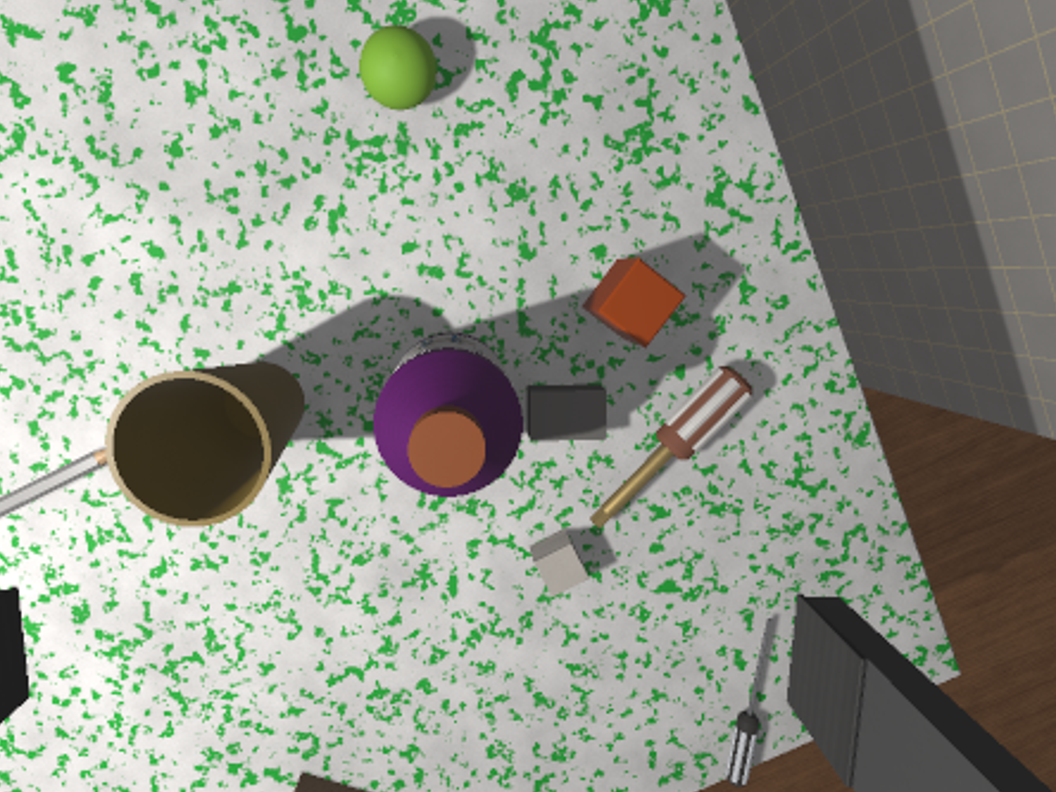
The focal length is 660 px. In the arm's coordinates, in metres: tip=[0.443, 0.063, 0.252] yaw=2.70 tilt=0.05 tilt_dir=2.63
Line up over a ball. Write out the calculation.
Ball: pixel (398, 67)
Spot straight below the gripper: (443, 400)
Gap right in the picture ≈ -0.024 m
Gap up in the picture ≈ 0.150 m
Picture right, in the arm's axes = (cos(yaw), sin(yaw)) = (cos(2.70), sin(2.70)) = (-0.904, 0.427)
Picture up, in the arm's axes = (-sin(yaw), cos(yaw)) = (-0.427, -0.904)
Move = gap right × picture right + gap up × picture up = -0.024 × (-0.904, 0.427) + 0.150 × (-0.427, -0.904) = (-0.042, -0.146) m
Goal = tip + move = (0.443, 0.063) + (-0.042, -0.146) = (0.401, -0.083) m
Distance to move = √((-0.042)² + (-0.146)²) = 0.152 m
Lined up to begin with (within 0.02 m)? 0.152 ≥ 0.02, so no
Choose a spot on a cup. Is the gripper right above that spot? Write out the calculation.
Cup: pixel (203, 438)
Spot straight below the gripper: (443, 400)
Gap right in the picture ≈ -0.129 m
Gap up in the picture ≈ -0.037 m
Picture right, in the arm's axes = (cos(yaw), sin(yaw)) = (cos(2.70), sin(2.70)) = (-0.904, 0.427)
Picture up, in the arm's axes = (-sin(yaw), cos(yaw)) = (-0.427, -0.904)
Move = gap right × picture right + gap up × picture up = -0.129 × (-0.904, 0.427) + (-0.037) × (-0.427, -0.904) = (0.132, -0.022) m
Goal = tip + move = (0.443, 0.063) + (0.132, -0.022) = (0.575, 0.041) m
Distance to move = √(0.132² + (-0.022)²) = 0.134 m
Lined up (within 0.02 m)? 0.134 ≥ 0.02, so no
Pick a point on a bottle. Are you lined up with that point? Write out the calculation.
Bottle: pixel (448, 429)
Spot straight below the gripper: (443, 400)
Gap right in the picture ≈ 0.003 m
Gap up in the picture ≈ -0.008 m
Picture right, in the arm's axes = (cos(yaw), sin(yaw)) = (cos(2.70), sin(2.70)) = (-0.904, 0.427)
Picture up, in the arm's axes = (-sin(yaw), cos(yaw)) = (-0.427, -0.904)
Move = gap right × picture right + gap up × picture up = 0.003 × (-0.904, 0.427) + (-0.008) × (-0.427, -0.904) = (0.001, 0.009) m
Goal = tip + move = (0.443, 0.063) + (0.001, 0.009) = (0.444, 0.072) m
Distance to move = √(0.001² + 0.009²) = 0.009 m
Lined up (within 0.02 m)? 0.009 < 0.02, so yes
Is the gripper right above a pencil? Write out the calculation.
Pencil: pixel (8, 503)
Spot straight below the gripper: (443, 400)
Gap right in the picture ≈ -0.250 m
Gap up in the picture ≈ -0.082 m
Picture right, in the arm's axes = (cos(yaw), sin(yaw)) = (cos(2.70), sin(2.70)) = (-0.904, 0.427)
Picture up, in the arm's axes = (-sin(yaw), cos(yaw)) = (-0.427, -0.904)
Move = gap right × picture right + gap up × picture up = -0.250 × (-0.904, 0.427) + (-0.082) × (-0.427, -0.904) = (0.261, -0.033) m
Goal = tip + move = (0.443, 0.063) + (0.261, -0.033) = (0.704, 0.030) m
Distance to move = √(0.261² + (-0.033)²) = 0.263 m
Lined up (within 0.02 m)? 0.263 ≥ 0.02, so no
